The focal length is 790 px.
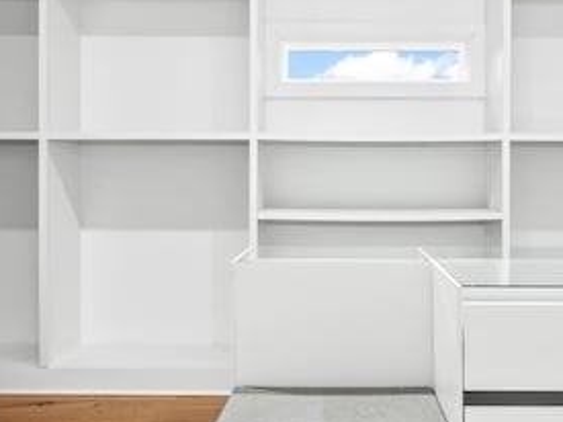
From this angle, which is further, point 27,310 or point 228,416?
point 27,310

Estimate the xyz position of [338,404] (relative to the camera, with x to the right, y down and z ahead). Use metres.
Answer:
(0.16, 0.51, 2.12)

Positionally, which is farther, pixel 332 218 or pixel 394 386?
pixel 332 218

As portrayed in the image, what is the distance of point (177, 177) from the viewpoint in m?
4.24

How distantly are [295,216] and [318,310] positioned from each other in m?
1.51

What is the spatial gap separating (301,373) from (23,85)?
266 cm

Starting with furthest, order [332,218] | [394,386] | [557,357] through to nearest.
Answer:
[332,218] → [394,386] → [557,357]

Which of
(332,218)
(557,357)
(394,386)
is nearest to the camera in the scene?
(557,357)

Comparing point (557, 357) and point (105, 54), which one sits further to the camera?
point (105, 54)

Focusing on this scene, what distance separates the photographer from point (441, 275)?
208cm

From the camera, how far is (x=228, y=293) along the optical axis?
4.25 metres

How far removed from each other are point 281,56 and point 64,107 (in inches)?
43.6

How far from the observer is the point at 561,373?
5.67 ft

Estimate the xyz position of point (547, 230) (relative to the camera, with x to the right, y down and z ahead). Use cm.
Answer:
(141, 10, 407)

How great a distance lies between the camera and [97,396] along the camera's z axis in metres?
3.86

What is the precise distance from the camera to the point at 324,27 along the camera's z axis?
162 inches

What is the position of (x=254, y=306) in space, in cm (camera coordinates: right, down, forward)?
(-7, 27, 229)

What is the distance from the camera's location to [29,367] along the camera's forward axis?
388cm

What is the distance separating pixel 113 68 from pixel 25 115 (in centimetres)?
51

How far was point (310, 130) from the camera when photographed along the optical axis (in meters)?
4.16

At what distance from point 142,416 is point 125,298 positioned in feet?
2.93

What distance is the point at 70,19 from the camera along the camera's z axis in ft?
13.4

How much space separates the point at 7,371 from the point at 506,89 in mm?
2680
